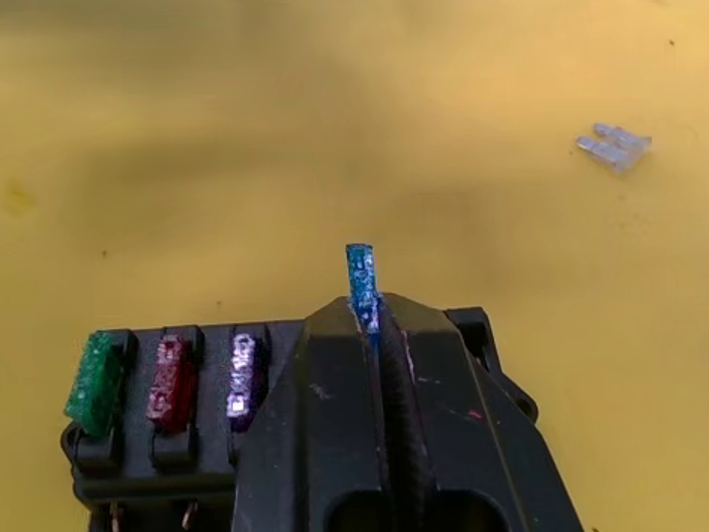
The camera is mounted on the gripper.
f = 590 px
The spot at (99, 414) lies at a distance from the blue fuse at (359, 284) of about 57 millimetres.
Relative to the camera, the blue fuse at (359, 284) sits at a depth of 104 millimetres.
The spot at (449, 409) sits 67 millimetres from the camera.
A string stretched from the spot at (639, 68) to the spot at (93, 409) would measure 235 millimetres.
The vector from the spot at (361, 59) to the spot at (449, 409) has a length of 192 millimetres.
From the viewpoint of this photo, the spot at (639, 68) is 241 millimetres away.
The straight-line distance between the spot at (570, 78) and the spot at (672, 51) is 51 millimetres.
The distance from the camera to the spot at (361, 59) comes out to 232 millimetres.
